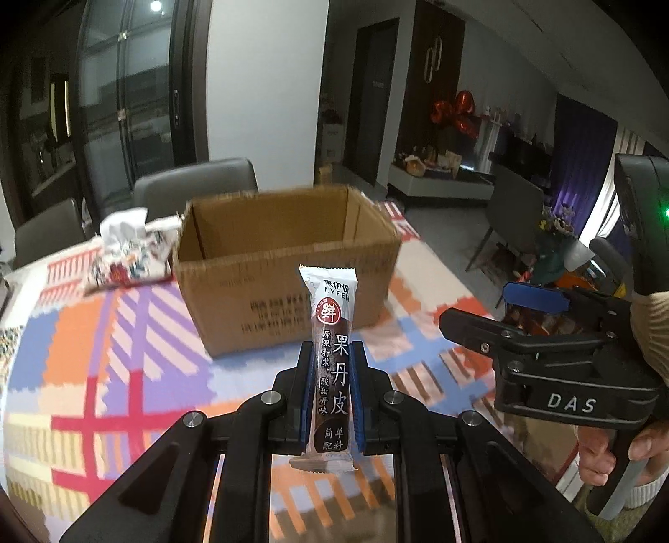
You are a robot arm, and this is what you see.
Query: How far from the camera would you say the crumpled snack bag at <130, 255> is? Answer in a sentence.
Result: It's 0.354 meters away.
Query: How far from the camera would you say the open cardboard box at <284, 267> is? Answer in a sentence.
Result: It's 0.236 meters away.
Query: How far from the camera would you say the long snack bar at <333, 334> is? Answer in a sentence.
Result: It's 0.113 meters away.
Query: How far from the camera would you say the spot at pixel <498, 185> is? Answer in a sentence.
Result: It's 1.217 meters away.
